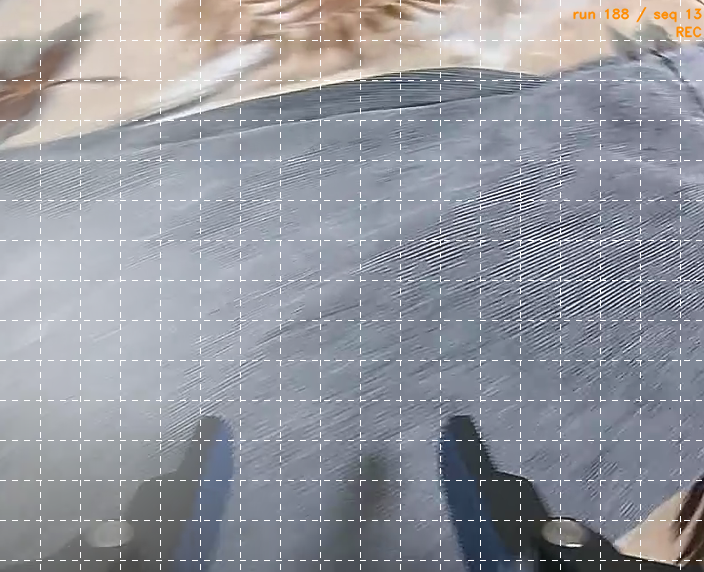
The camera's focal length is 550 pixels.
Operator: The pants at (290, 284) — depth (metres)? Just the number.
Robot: 0.173
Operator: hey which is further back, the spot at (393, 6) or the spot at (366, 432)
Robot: spot at (393, 6)
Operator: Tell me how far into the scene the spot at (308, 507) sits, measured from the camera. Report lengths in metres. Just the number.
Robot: 0.139
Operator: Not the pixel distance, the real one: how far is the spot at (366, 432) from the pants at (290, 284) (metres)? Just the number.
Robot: 0.053
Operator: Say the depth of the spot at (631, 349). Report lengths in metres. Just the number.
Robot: 0.170
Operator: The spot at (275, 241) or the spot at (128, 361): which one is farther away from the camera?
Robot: spot at (275, 241)
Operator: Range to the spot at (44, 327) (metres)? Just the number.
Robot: 0.160
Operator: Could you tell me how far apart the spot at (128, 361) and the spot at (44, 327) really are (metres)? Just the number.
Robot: 0.035
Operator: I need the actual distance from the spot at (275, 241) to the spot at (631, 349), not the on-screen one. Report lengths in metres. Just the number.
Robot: 0.128
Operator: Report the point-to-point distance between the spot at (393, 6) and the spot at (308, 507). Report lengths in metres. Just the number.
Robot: 0.238
